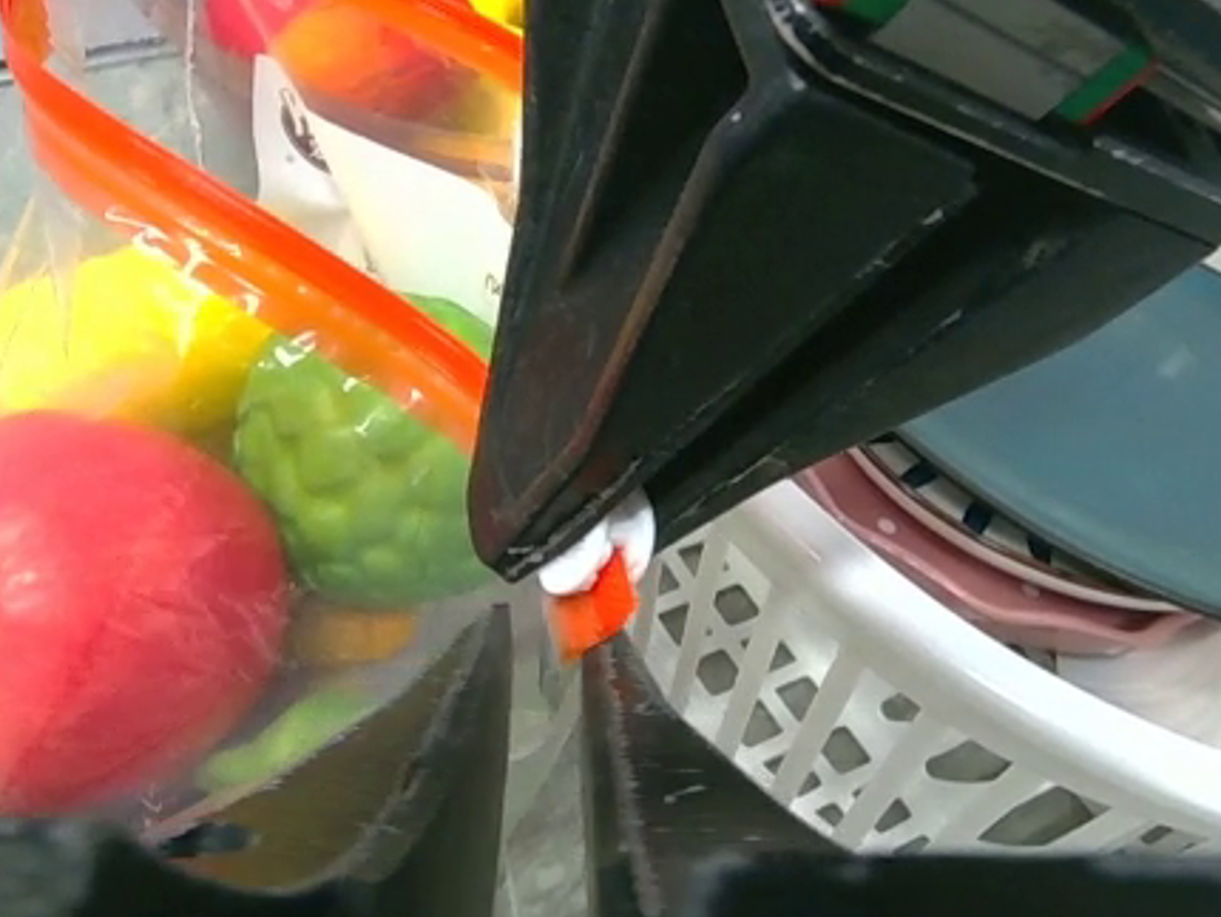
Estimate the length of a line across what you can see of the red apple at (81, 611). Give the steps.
Actual size ≈ 6.7 cm
Edge pixels: (16, 415), (140, 787)
Apparent size = √((140 − 16)² + (787 − 415)²) = 392 px
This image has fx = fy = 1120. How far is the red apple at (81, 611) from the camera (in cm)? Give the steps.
Distance = focal length × actual size ÷ apparent size = 1120 × 6.7 ÷ 392 = 19.1 cm
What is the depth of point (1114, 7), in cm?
7.7
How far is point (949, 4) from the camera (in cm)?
7.3
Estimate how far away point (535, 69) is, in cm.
12.4
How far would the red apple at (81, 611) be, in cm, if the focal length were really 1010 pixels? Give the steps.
Distance = focal length × actual size ÷ apparent size = 1010 × 6.7 ÷ 392 = 17.3 cm
